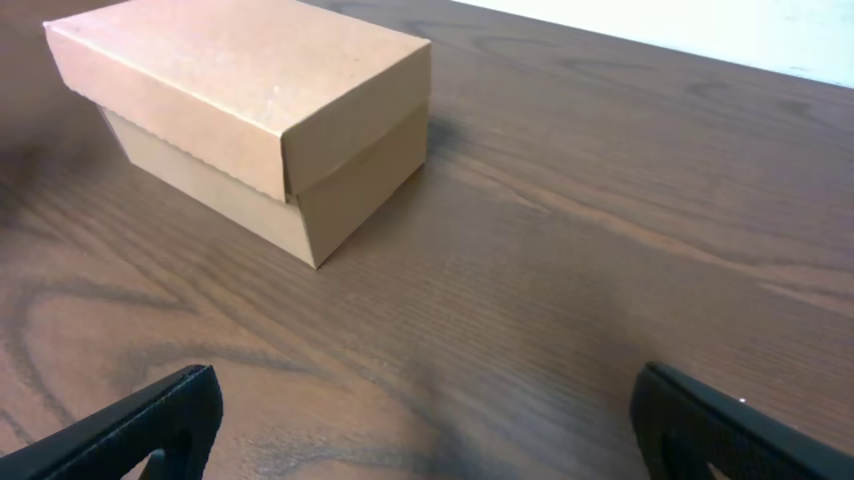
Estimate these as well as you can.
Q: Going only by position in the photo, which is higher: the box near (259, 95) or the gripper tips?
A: the box near (259, 95)
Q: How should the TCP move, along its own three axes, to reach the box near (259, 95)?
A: left: 8.3 cm, up: 4.7 cm, forward: 15.4 cm
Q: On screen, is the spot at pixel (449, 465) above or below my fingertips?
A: below
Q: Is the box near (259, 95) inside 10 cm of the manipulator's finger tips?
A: no
